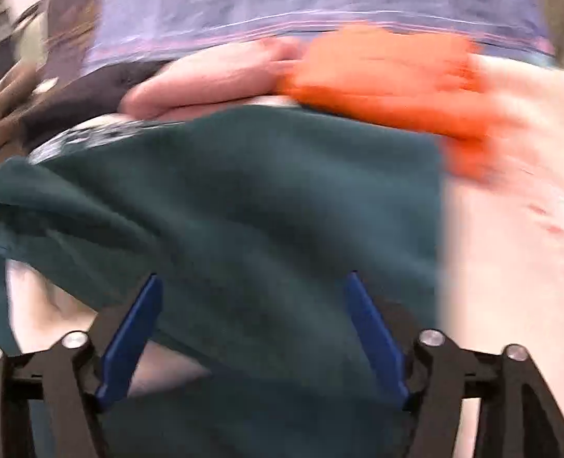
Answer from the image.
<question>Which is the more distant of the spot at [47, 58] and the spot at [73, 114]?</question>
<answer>the spot at [47, 58]</answer>
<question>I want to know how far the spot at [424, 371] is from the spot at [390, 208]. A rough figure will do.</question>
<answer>5 inches</answer>
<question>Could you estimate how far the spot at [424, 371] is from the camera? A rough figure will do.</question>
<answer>3 inches</answer>
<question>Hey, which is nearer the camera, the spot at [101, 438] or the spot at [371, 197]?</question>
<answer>the spot at [101, 438]</answer>
